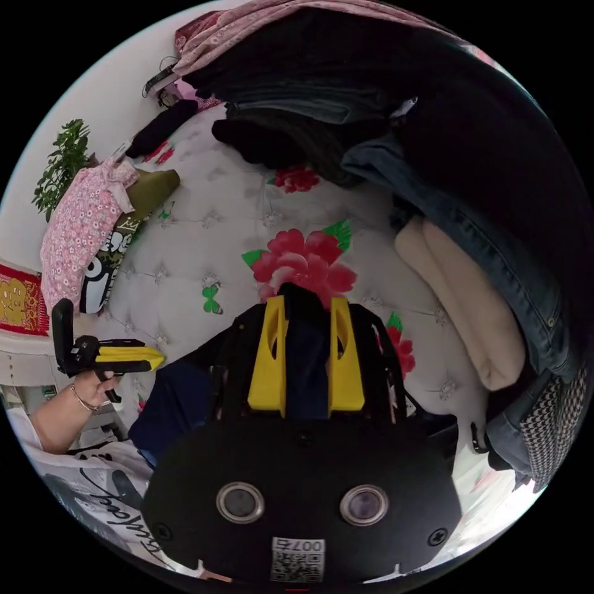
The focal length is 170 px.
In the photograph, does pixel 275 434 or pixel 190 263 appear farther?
pixel 190 263

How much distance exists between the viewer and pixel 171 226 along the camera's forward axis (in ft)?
0.87

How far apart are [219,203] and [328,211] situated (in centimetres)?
18.8

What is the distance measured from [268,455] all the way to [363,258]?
0.23m

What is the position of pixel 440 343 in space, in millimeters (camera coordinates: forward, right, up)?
(193, 201, -56)

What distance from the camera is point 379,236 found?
0.22 meters

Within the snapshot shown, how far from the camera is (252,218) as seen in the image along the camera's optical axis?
248 mm

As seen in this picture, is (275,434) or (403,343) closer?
(275,434)

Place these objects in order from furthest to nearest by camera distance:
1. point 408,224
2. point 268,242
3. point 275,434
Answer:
point 268,242, point 408,224, point 275,434

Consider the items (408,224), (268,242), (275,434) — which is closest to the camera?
(275,434)

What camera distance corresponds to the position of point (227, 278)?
0.774ft

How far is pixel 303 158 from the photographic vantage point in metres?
0.23

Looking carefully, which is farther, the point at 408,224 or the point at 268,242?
the point at 268,242

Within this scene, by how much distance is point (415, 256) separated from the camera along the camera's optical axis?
19.1 centimetres

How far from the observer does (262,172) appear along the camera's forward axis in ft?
0.86

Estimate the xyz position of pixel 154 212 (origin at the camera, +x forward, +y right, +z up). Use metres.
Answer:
(0.280, -0.326, 0.205)

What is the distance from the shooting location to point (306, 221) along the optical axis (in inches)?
9.36

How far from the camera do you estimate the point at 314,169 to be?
0.24 meters

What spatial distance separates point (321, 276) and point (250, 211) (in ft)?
0.52

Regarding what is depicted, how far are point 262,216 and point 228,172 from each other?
0.15 m

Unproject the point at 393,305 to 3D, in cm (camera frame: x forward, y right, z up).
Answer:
(20.8, 12.4, -0.3)

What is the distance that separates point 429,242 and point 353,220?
0.11 meters

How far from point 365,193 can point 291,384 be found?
29.7 centimetres
